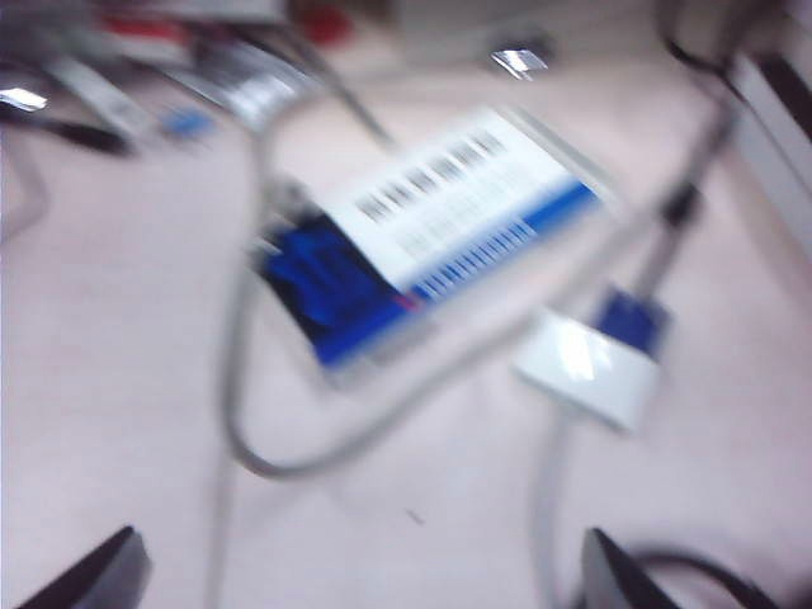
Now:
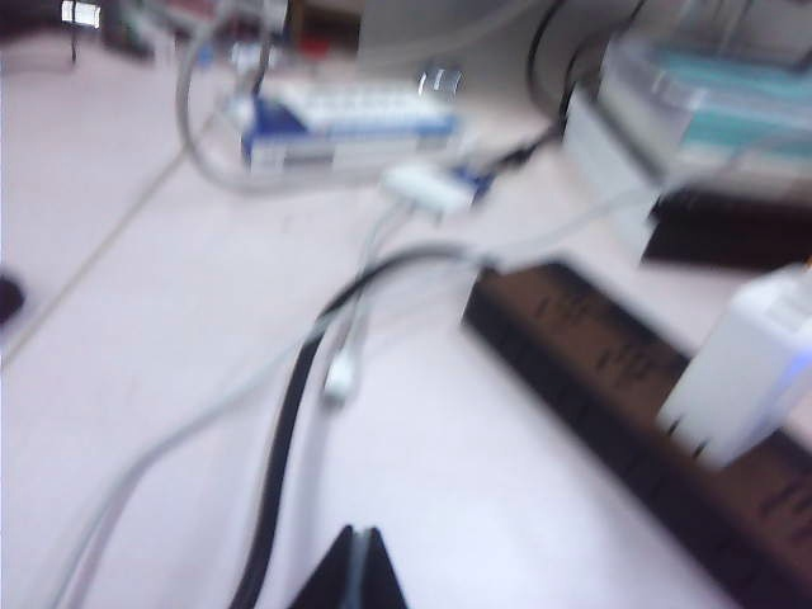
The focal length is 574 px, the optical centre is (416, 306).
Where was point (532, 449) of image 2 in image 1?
out of view
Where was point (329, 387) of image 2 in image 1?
out of view
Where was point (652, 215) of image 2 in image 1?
out of view
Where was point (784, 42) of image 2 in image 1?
out of view
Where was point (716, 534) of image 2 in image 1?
out of view
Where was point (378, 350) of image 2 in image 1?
out of view
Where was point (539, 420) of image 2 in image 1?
out of view
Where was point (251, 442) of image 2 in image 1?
out of view
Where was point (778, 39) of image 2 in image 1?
out of view
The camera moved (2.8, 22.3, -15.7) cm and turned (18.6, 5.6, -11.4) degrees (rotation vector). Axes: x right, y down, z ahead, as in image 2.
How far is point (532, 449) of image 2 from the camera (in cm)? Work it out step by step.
Same point in image 1: out of view, so can't triangulate
Estimated depth ≈ 26.2 cm
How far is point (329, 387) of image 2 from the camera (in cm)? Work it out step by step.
Same point in image 1: out of view, so can't triangulate
Estimated depth ≈ 26.7 cm
